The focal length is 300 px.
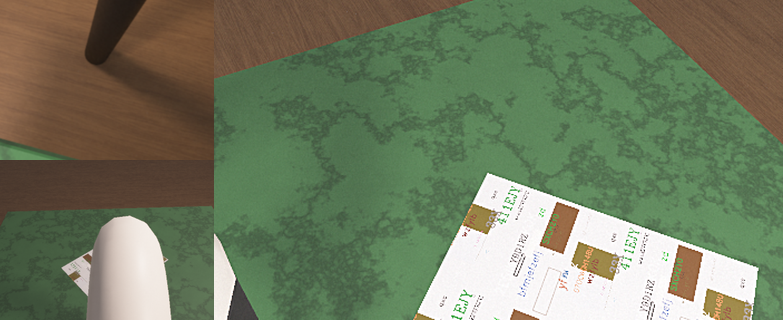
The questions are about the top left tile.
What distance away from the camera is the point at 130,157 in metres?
1.087

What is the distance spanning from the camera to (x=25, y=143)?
3.417 feet

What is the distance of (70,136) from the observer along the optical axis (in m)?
1.067

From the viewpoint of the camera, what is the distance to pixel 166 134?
3.661 feet

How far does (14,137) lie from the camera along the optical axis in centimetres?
103.9

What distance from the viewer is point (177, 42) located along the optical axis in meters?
1.168

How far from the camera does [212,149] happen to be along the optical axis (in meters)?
1.132
